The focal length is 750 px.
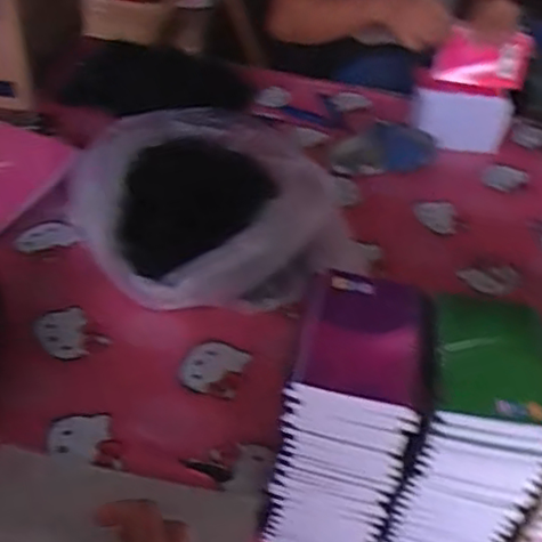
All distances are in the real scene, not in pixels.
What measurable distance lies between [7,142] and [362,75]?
0.644m

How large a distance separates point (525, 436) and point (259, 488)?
0.285 m

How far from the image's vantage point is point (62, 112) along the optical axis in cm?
119.6

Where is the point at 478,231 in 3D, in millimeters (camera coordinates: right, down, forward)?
(299, -57, 1085)

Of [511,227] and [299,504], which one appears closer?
[299,504]

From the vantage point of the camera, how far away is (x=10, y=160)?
1.082 m

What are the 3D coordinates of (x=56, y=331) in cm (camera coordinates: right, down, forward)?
(-24.3, 6.9, 85.0)

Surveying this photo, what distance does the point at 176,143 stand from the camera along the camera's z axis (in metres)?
1.032

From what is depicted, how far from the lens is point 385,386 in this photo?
20.85 inches

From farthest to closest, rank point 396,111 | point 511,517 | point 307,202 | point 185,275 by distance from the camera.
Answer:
point 396,111, point 307,202, point 185,275, point 511,517

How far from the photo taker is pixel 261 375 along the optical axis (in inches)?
32.32

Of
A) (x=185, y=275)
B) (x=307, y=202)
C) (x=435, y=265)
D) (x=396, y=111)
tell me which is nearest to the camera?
(x=185, y=275)

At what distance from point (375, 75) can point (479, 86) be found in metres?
0.223

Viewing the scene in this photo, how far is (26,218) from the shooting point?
1.005 meters

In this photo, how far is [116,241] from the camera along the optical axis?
3.054 feet

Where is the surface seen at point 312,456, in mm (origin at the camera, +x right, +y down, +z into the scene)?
(32, 144, 579)

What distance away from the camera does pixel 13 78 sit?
1.239 meters

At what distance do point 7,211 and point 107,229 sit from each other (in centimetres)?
17.3

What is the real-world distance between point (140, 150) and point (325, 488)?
573mm

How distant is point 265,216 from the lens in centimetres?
88.4

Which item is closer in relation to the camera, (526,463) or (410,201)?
(526,463)

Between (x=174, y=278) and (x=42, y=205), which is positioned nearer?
(x=174, y=278)

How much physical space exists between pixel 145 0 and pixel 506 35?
1867 millimetres
